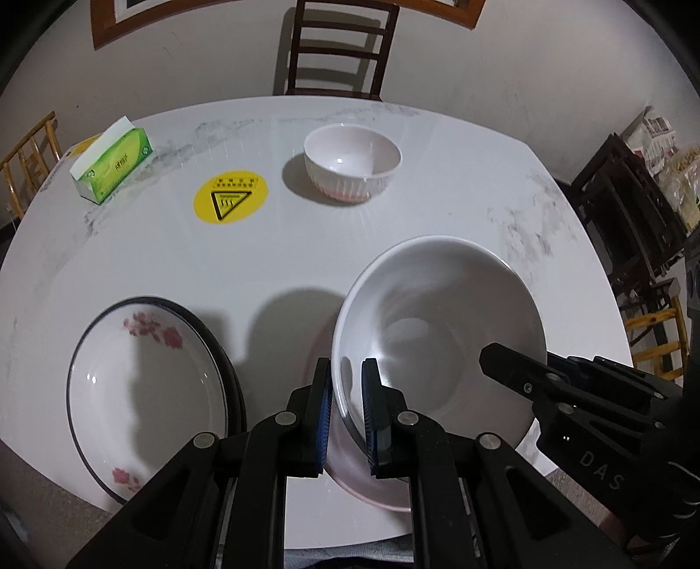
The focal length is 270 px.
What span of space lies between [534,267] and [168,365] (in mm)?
465

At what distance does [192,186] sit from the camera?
0.299 metres

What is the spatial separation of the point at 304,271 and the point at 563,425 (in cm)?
24.6

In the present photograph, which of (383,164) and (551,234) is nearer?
(383,164)

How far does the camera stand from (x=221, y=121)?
37.7 centimetres

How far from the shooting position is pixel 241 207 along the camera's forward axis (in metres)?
0.292

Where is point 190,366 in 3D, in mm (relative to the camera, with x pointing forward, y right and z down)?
(195, -134, 58)

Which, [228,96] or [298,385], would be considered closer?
[298,385]

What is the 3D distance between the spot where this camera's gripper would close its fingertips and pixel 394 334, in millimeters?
42

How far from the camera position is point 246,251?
26.6 centimetres

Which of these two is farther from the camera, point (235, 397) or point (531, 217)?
point (531, 217)

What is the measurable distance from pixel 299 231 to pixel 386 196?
0.421 feet

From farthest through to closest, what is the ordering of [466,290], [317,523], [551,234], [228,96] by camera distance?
[228,96], [551,234], [317,523], [466,290]

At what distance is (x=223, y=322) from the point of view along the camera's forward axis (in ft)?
0.757

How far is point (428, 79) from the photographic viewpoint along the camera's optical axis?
33.27 inches

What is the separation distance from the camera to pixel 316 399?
89 mm

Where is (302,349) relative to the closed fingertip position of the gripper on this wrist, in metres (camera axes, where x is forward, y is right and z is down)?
(0.101, -0.040, 0.011)

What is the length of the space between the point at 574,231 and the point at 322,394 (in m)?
0.600

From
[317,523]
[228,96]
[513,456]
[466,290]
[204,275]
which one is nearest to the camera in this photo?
[513,456]

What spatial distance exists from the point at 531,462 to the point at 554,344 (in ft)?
0.511

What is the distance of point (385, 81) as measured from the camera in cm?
85.3

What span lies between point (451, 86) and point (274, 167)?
1102 millimetres

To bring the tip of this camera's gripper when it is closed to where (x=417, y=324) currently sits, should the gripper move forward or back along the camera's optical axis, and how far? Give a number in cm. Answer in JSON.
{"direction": "forward", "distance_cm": 2.9}

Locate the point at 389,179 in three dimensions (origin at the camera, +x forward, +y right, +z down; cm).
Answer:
(27.4, 4.5, -13.0)

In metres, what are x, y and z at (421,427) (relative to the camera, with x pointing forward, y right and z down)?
(0.073, 0.022, 0.039)

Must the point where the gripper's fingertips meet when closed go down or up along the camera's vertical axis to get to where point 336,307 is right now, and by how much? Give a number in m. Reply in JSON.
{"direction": "up", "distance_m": 0.026}

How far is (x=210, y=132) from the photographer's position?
35.9cm
